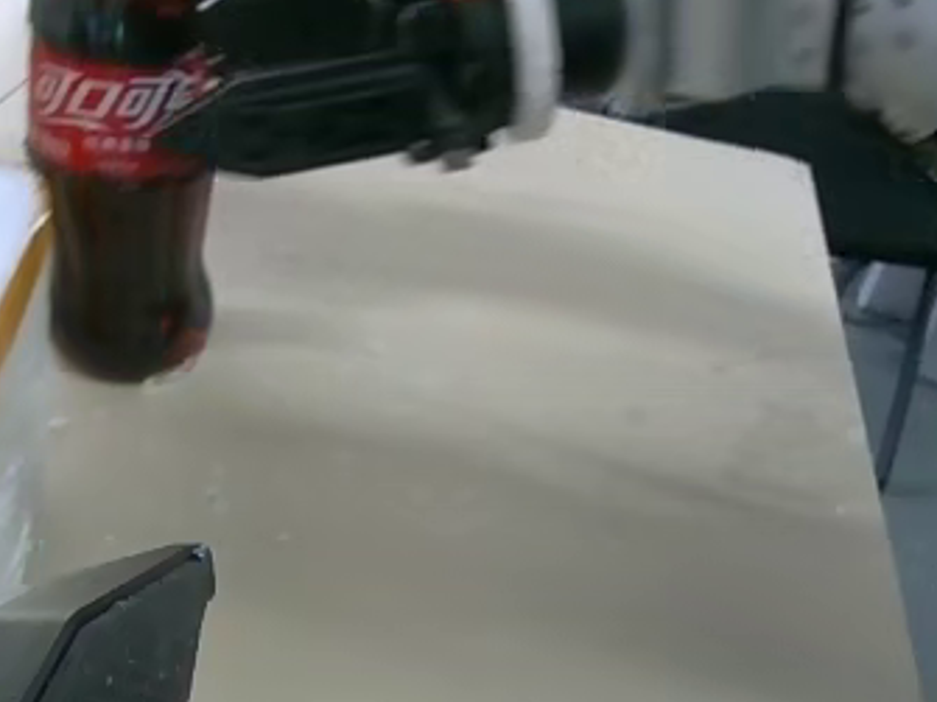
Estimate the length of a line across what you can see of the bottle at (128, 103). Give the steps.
Actual span ≈ 4.9 cm
Edge pixels: (29, 103), (191, 103)
Apparent span = 191 − 29 = 162 px
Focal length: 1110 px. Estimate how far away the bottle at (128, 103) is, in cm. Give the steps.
Depth = focal length × actual span ÷ apparent span = 1110 × 4.9 ÷ 162 = 33.6 cm
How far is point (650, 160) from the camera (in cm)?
60.9
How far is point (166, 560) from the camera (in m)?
0.094
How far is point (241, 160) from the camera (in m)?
0.311
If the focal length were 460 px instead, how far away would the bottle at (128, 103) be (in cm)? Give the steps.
Depth = focal length × actual span ÷ apparent span = 460 × 4.9 ÷ 162 = 13.9 cm
